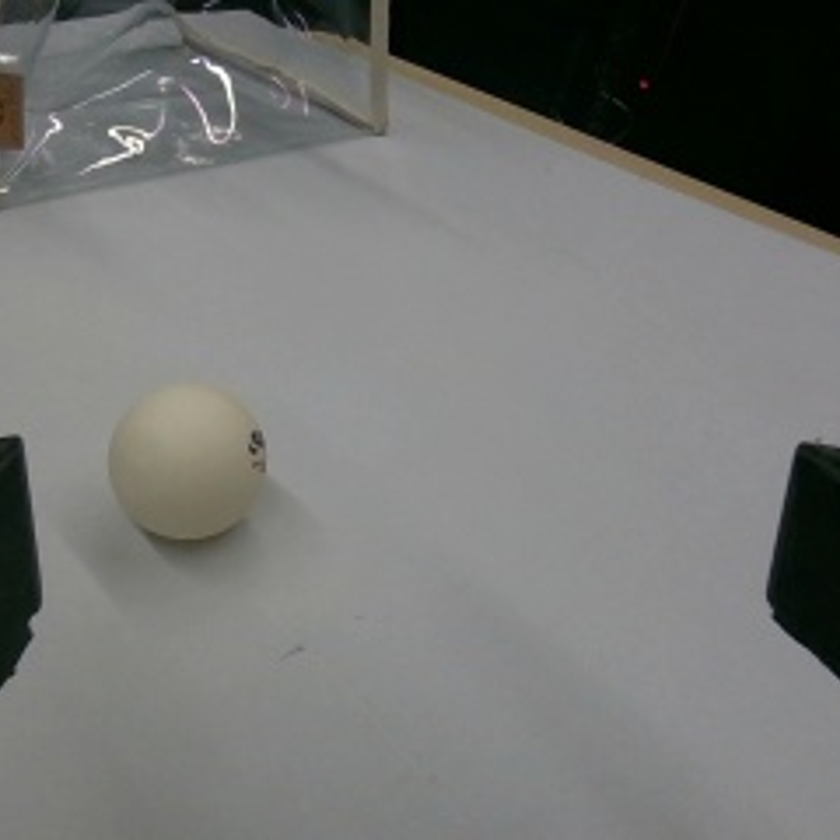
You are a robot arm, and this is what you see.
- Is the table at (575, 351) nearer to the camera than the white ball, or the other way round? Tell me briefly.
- The nearer one is the white ball.
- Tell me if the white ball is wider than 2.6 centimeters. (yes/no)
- yes
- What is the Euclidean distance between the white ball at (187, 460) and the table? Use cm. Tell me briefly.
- approx 17.9 centimeters
